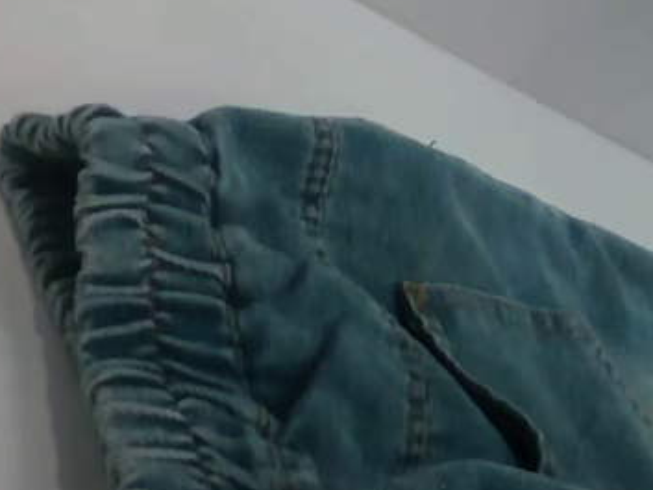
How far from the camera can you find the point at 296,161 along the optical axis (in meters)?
0.334

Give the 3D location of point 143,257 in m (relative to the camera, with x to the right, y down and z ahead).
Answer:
(-0.043, 0.003, 0.266)

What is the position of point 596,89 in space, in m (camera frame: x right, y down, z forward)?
(0.135, -0.077, 0.573)

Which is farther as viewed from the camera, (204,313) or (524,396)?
(524,396)

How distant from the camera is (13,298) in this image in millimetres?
256

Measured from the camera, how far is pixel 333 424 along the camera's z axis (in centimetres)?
26.5

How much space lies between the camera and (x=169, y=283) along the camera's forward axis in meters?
0.266

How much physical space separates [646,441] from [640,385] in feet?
0.135

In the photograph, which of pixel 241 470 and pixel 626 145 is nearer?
pixel 241 470

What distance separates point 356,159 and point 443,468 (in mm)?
119

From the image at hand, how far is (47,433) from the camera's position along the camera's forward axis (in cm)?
23.9

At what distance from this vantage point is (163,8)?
14.95 inches

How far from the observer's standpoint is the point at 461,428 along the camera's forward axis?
0.314 m

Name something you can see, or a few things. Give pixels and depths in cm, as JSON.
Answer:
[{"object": "bunched waist", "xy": [165, 404], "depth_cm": 24.5}]

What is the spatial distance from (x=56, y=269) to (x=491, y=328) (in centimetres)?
17.6

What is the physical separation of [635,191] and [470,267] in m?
0.232

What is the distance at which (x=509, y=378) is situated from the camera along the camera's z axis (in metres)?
0.381

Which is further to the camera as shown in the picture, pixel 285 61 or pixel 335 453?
pixel 285 61
